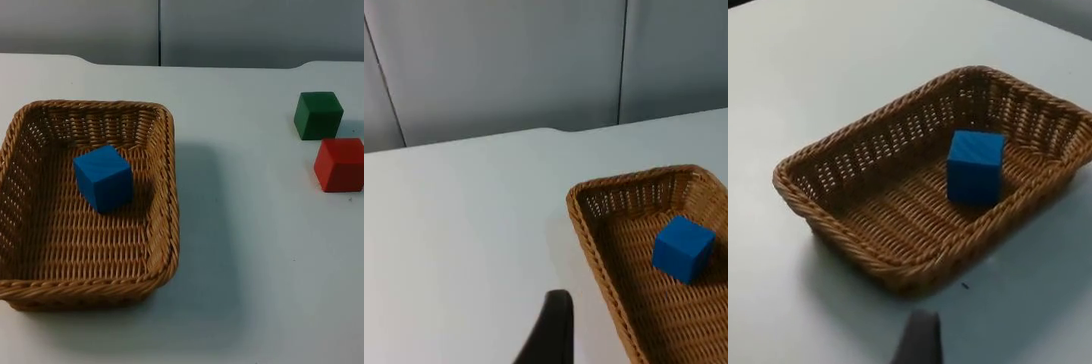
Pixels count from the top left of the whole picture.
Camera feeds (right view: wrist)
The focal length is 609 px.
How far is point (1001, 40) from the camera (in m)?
0.887
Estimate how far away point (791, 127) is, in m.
0.727
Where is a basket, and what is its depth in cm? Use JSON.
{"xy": [848, 232], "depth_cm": 49.3}
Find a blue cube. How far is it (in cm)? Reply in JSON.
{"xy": [976, 169], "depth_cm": 57.2}
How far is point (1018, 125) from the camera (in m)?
0.680
